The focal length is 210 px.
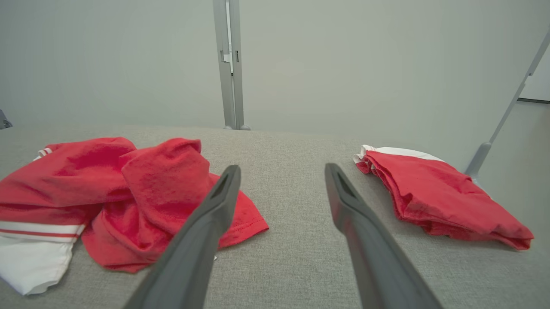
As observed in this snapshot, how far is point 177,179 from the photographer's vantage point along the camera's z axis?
19.8cm

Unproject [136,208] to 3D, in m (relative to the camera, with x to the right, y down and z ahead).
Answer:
(-0.136, 0.055, 0.208)

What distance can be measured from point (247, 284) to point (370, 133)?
29.88 inches

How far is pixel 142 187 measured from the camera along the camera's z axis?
18.4 cm

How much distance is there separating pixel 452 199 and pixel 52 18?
1146mm

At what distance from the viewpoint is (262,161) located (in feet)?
1.176

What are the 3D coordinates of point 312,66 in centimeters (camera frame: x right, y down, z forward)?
(12.8, -29.1, 70.8)

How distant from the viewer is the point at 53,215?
202 mm

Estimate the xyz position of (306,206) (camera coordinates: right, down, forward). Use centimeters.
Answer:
(4.1, 6.8, 27.1)

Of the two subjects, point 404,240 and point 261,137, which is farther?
point 261,137

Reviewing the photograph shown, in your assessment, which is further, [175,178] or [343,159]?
[343,159]

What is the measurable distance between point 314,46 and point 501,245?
648mm

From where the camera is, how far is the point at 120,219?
207 mm

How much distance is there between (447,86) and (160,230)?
917 mm

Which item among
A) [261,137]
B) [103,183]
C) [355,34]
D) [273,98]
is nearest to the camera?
[103,183]

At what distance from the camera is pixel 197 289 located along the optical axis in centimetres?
6.1

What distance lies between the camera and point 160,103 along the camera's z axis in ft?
2.580

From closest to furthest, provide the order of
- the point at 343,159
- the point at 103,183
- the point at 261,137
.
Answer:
the point at 103,183 → the point at 343,159 → the point at 261,137

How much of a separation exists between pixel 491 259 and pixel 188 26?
848 mm

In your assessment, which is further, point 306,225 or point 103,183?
point 306,225

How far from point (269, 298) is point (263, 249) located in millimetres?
46

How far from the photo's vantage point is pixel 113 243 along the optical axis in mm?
189

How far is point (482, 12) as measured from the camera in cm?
59.2
